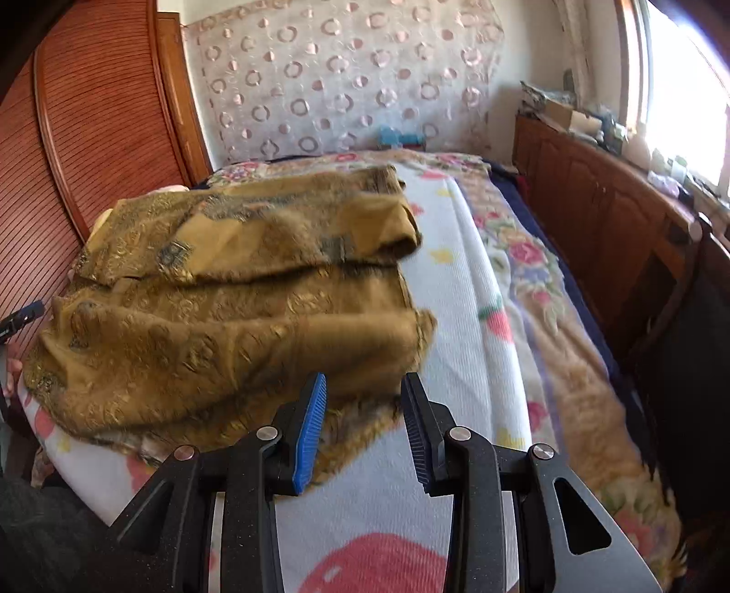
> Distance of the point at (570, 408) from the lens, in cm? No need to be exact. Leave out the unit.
36
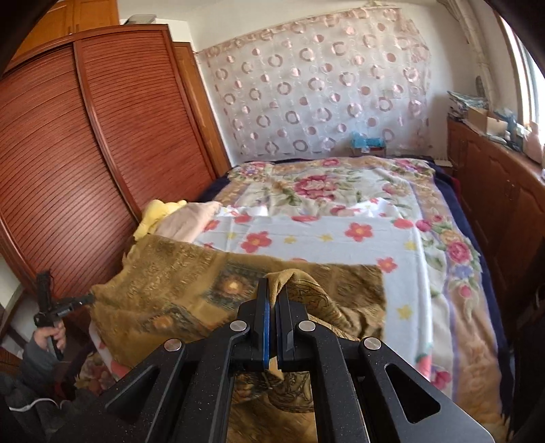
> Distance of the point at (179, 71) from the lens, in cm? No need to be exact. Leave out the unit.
100
